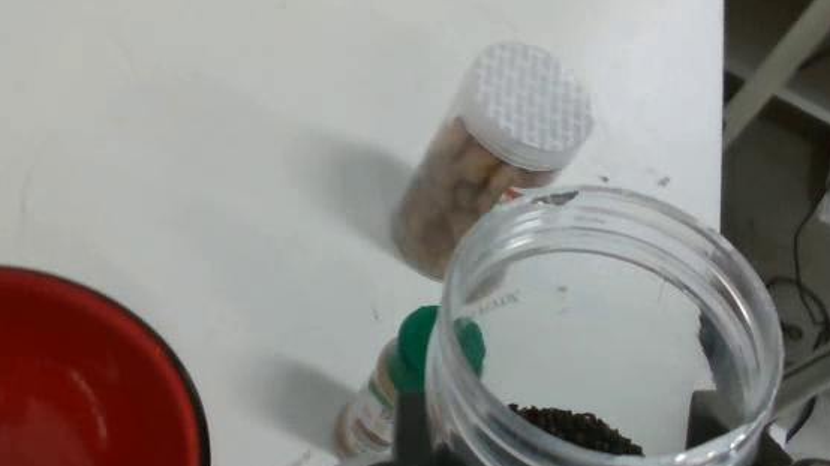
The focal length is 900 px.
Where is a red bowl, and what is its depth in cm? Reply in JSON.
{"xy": [74, 436], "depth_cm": 38.3}
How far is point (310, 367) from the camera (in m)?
0.449
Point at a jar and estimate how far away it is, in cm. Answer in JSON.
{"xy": [516, 126], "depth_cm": 40.9}
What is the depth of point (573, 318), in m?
0.187
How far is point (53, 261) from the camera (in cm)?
43.0
